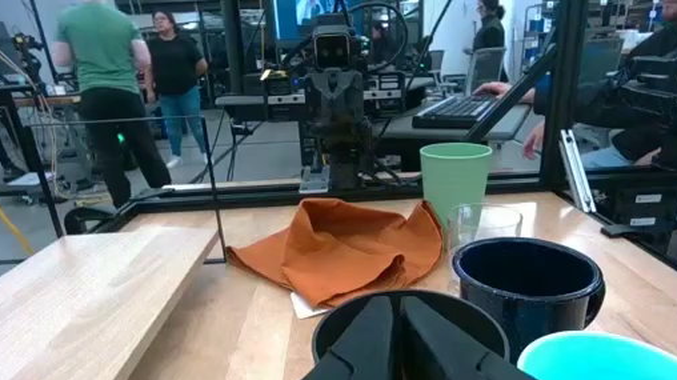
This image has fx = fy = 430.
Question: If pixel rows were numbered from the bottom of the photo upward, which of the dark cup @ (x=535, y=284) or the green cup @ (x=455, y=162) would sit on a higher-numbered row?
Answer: The green cup

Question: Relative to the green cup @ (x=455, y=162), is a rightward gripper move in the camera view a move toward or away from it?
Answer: Toward

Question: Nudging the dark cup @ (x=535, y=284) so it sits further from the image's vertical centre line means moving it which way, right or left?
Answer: Right

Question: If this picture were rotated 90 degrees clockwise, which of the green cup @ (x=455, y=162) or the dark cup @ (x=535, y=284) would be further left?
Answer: The dark cup

